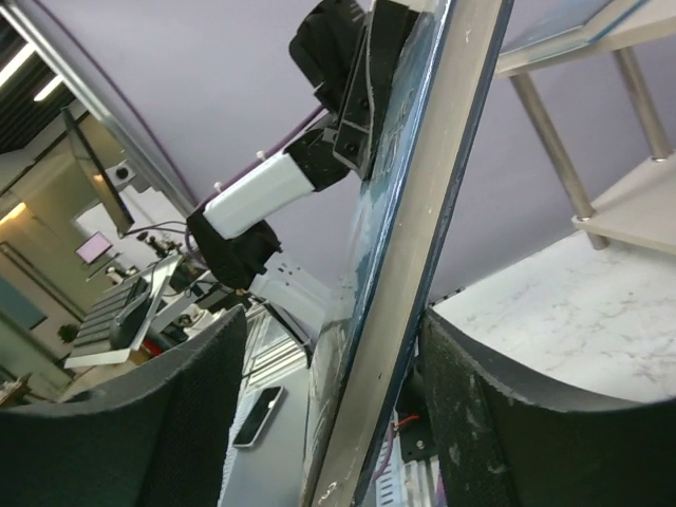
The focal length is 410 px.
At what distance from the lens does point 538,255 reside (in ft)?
2.546

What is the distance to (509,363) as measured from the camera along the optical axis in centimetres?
9.1

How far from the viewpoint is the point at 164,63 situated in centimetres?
75.6

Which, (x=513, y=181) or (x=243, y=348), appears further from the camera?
(x=513, y=181)

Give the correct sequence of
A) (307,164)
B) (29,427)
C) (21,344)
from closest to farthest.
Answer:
1. (29,427)
2. (307,164)
3. (21,344)

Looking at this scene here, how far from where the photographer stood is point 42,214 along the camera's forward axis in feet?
14.390

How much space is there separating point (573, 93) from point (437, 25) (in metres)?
0.746

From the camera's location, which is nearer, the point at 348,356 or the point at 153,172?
the point at 348,356

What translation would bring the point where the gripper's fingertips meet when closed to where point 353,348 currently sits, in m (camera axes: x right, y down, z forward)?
(0.008, 0.010, -0.011)

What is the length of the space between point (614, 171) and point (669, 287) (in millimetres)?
317

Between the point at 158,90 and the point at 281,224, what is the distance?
0.347 meters

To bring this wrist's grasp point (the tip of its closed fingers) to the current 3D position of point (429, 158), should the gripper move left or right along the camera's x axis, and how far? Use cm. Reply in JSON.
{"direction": "right", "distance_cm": 3.1}

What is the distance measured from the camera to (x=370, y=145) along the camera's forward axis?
0.894 ft

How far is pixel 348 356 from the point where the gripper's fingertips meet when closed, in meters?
0.018

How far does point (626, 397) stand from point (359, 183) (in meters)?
0.549

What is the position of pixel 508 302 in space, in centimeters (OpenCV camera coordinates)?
(30.3, 8.4, 72.3)

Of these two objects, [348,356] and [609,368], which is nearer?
[348,356]

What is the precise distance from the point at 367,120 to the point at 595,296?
1.723ft

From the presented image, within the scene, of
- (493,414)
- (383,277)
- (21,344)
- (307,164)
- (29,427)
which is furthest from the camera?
(21,344)

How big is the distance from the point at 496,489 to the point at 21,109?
5.070 m

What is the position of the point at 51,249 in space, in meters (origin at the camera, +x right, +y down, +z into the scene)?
(-3.134, -0.053, 4.498)

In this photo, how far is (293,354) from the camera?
41.55 inches

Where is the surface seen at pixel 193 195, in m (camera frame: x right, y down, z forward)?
(-0.300, -0.124, 0.869)

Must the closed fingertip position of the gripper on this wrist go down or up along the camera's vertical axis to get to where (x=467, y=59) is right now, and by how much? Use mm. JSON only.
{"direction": "up", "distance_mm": 79}

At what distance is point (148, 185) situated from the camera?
2.758 feet

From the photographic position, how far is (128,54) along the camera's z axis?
0.753 metres

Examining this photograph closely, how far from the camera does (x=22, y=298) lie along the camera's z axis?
14.336ft
